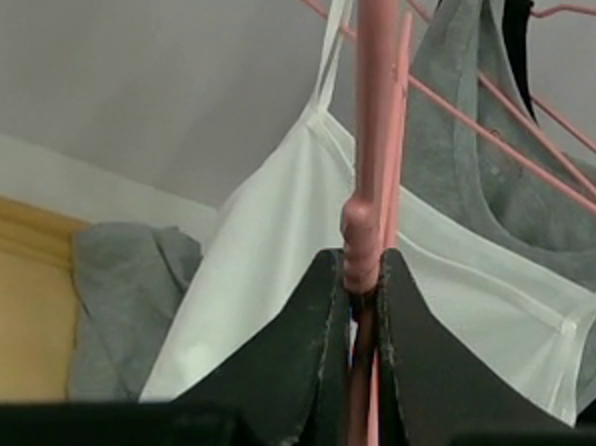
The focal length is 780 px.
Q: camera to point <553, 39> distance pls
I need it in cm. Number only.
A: 70.9
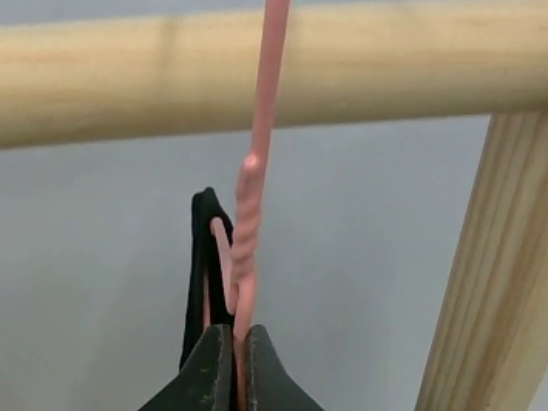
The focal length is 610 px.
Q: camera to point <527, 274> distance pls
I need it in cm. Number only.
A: 17.3
